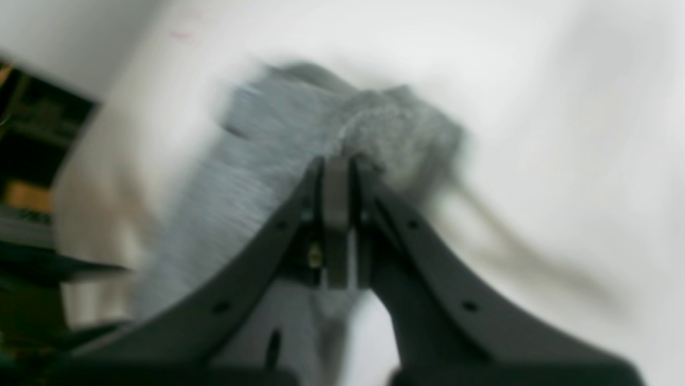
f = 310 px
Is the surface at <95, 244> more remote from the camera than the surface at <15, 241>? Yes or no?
no
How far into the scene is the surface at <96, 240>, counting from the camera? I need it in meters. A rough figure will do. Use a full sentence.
Relative to the camera, the surface at <96, 240> sits at a depth of 0.43 meters.
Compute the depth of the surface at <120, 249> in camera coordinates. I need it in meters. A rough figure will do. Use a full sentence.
From where the picture was taken, the surface at <120, 249> is about 0.39 meters away.
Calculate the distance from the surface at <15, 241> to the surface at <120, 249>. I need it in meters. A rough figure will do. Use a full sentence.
The surface at <15, 241> and the surface at <120, 249> are 0.58 meters apart.
